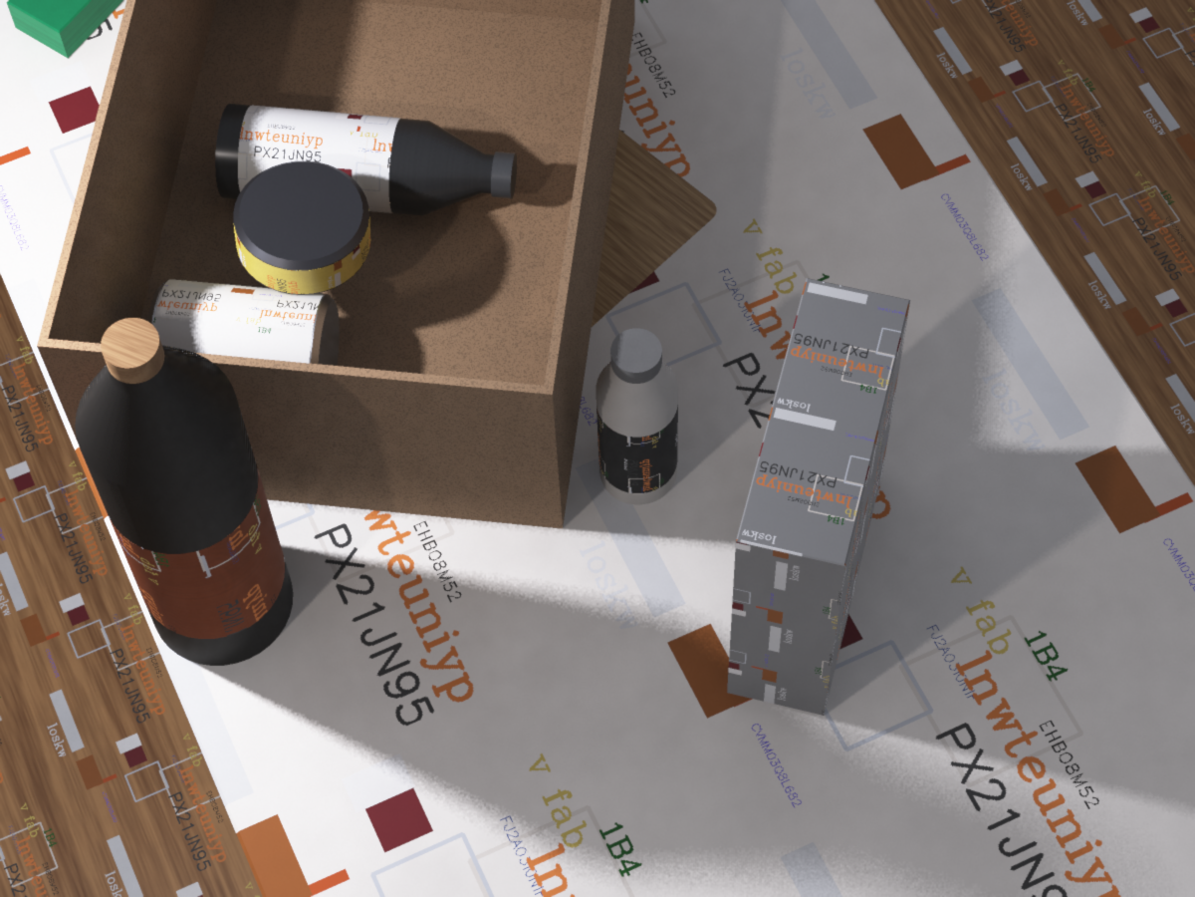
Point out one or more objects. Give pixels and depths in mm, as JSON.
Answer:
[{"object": "can", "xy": [302, 227], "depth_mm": 1589}]

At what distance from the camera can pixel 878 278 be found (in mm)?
1679

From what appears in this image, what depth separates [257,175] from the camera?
1.611 metres

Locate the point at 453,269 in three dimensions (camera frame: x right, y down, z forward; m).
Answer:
(-0.095, -0.118, 1.687)

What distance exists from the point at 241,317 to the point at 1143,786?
0.617 meters

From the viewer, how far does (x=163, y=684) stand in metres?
2.465

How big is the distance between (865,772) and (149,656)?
1.133 metres

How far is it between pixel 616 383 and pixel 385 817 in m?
0.291

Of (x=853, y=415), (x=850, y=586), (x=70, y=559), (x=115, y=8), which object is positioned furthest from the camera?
(x=70, y=559)

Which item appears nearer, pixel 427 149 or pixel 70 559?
pixel 427 149

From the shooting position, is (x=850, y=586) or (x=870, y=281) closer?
(x=850, y=586)

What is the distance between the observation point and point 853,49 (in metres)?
1.769

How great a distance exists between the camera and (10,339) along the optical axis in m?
2.654

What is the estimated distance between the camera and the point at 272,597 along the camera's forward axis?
5.007 ft

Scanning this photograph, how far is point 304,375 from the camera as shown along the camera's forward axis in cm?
146.3

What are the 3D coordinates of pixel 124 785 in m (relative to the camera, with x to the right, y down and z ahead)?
(-0.448, 0.319, 2.416)

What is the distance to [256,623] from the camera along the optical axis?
5.016ft

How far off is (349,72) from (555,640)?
454 millimetres
